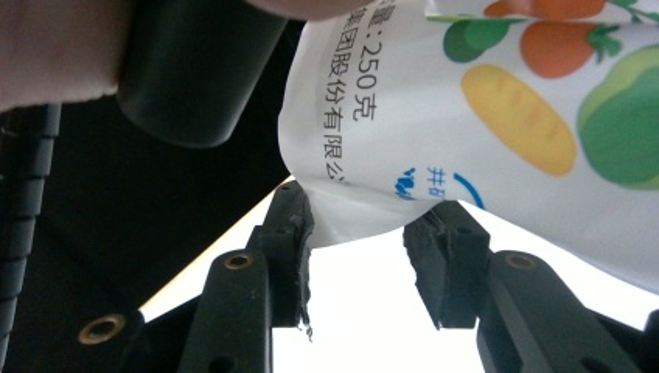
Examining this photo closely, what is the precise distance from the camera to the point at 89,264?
862 millimetres

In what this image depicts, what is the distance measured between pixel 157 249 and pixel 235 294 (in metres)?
0.988

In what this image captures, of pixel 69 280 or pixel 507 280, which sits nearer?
pixel 507 280

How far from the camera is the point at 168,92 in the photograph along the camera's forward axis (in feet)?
0.284

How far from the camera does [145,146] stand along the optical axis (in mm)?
916

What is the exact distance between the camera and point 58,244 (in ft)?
2.729

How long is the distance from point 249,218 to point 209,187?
1.937 ft

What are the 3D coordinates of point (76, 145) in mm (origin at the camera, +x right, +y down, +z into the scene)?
(-626, -101, 833)

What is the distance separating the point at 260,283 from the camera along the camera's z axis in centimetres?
6.7

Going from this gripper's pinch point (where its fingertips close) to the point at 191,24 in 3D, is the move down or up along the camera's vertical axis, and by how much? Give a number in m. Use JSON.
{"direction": "up", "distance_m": 0.044}

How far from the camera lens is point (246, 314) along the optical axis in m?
0.059

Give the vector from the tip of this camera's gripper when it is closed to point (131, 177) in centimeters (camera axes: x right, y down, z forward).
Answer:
(-53.6, -2.8, 78.6)

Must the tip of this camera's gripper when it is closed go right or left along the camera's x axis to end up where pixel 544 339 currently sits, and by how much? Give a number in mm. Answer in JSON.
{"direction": "right", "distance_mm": 26}

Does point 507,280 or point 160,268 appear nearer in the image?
point 507,280

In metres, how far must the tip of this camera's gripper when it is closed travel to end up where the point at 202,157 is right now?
0.967

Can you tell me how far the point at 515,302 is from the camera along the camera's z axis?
0.061 m

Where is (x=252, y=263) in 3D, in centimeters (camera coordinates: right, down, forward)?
(-1.6, 1.7, 7.3)

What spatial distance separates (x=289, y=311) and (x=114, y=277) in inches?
39.49

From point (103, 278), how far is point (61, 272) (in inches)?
3.61

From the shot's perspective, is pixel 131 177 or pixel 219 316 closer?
pixel 219 316

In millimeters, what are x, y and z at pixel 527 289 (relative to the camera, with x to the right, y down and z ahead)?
(38, 20, 65)

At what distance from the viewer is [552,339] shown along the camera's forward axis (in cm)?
5.3

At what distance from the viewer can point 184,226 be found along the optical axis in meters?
0.959

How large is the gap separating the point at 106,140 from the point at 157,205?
210 millimetres

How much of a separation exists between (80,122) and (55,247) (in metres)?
0.318
